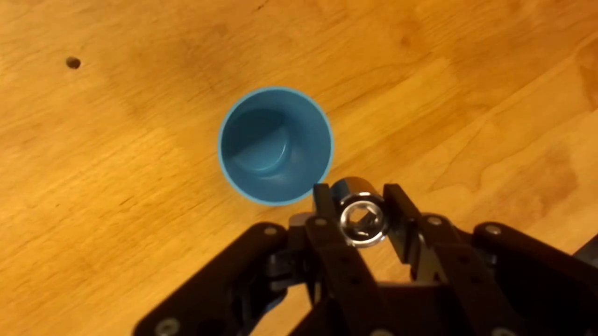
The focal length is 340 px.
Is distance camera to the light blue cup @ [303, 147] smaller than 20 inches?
Yes
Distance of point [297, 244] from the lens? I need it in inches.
4.8 inches
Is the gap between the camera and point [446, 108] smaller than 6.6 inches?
No
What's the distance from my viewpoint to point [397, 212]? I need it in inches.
5.9 inches
